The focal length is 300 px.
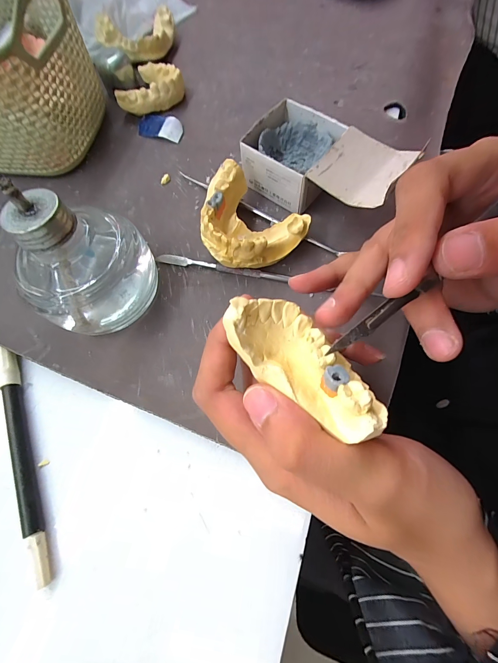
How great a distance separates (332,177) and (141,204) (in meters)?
0.143

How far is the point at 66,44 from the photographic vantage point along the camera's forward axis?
203 mm

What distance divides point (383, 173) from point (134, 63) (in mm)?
267

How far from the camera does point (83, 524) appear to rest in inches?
6.41

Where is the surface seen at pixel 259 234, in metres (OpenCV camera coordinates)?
(0.007, -0.065, 0.199)

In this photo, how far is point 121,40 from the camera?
270mm

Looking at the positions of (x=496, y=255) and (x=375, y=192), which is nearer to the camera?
(x=496, y=255)

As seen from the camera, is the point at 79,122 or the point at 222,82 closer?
the point at 79,122

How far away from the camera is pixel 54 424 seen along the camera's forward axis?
0.179 meters

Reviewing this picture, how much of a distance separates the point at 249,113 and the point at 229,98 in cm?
3.1

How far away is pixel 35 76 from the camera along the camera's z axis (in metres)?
0.187

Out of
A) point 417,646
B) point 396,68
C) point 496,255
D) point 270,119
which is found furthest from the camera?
point 396,68

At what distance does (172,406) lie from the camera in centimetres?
17.2

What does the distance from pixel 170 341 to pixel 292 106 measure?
188 millimetres

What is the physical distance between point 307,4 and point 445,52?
150 millimetres

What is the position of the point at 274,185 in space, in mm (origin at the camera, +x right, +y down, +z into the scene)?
(18, -103, 208)

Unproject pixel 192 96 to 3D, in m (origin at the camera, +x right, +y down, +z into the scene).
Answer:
(-0.052, -0.215, 0.272)

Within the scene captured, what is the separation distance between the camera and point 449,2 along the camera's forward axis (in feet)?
0.985

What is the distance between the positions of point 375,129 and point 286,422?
0.259 m

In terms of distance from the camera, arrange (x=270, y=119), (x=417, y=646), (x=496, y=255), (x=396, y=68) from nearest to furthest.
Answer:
(x=496, y=255) < (x=417, y=646) < (x=270, y=119) < (x=396, y=68)

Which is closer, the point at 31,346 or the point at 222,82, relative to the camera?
the point at 31,346

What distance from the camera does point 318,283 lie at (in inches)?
5.49

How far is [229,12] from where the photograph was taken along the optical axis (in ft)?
1.043
